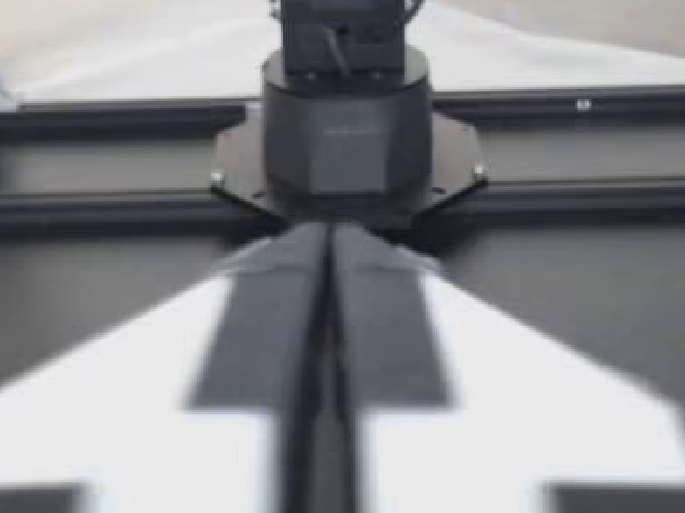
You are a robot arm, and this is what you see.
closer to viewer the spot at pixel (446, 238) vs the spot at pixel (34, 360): the spot at pixel (34, 360)
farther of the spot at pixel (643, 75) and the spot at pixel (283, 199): the spot at pixel (643, 75)
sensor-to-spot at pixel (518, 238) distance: 0.810 m
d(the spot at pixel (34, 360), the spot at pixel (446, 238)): 0.306 m
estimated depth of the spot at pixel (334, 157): 0.768 m
